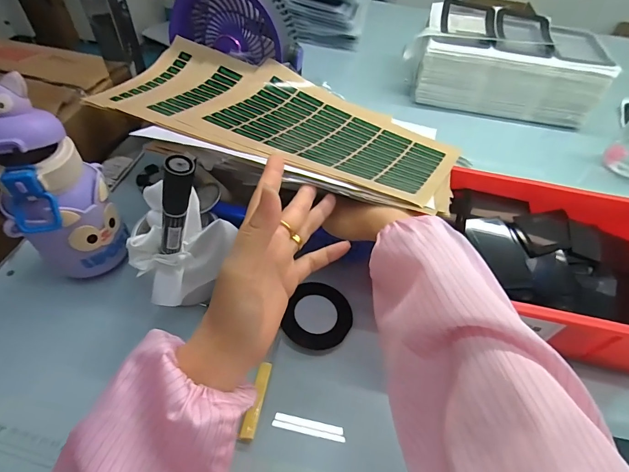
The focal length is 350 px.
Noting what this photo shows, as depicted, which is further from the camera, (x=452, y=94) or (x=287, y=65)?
(x=452, y=94)

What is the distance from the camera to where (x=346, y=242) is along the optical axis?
0.306 meters

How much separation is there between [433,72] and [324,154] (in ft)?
1.396

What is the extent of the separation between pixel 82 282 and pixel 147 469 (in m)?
0.289

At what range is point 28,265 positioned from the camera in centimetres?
41.5

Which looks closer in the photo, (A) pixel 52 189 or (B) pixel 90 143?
(A) pixel 52 189

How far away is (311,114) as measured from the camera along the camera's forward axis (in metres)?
0.445

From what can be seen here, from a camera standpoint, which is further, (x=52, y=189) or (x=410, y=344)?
(x=52, y=189)

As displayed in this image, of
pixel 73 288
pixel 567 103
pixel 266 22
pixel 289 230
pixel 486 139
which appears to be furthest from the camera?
pixel 486 139

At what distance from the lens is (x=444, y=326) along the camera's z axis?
0.214 meters

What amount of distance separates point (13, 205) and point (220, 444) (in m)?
0.271

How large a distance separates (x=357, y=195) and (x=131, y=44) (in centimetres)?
46.4

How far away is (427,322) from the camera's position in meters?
0.220

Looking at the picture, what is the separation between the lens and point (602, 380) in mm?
415

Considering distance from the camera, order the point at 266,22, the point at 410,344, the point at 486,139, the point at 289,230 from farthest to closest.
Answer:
the point at 486,139 → the point at 266,22 → the point at 289,230 → the point at 410,344

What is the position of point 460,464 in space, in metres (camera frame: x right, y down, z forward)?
(0.079, 0.123, 0.188)

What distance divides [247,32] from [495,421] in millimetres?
550

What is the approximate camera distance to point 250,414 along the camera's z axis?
1.058ft

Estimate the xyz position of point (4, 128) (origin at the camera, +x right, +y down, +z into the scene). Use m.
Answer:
(-0.244, -0.085, 0.273)

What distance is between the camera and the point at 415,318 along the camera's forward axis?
0.225 m

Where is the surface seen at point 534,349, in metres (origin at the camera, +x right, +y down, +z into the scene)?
(0.126, 0.065, 0.200)

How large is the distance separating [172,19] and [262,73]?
15.4cm

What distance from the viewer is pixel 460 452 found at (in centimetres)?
19.0
